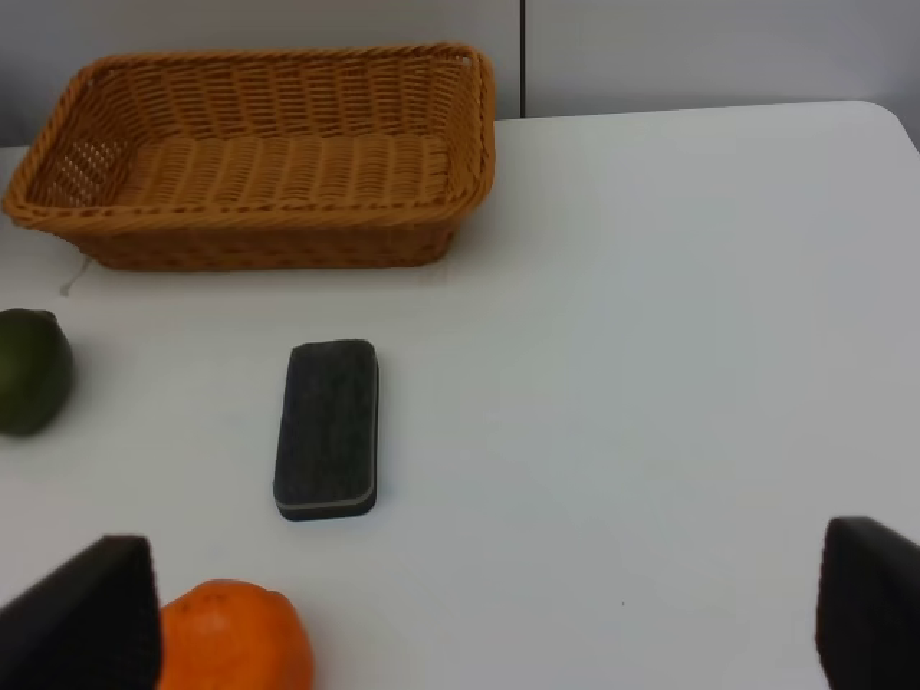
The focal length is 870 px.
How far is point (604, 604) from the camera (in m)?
0.40
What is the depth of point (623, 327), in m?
0.52
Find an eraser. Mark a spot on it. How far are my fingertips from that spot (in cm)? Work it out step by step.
Where the fingertips would meet: pixel (481, 565), depth ~ 12.0 cm
Eraser: pixel (327, 427), depth ~ 45.0 cm
Forward = object depth - fingertip depth = 45.0 - 12.0 = 33.0 cm
Right of the fingertips ~ -7.3 cm
Down from the fingertips ~ 1.2 cm
Total distance = sqrt(forward**2 + right**2 + down**2) = sqrt(33.0**2 + (-7.3)**2 + 1.2**2) = 33.8 cm
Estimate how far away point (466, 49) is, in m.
0.62
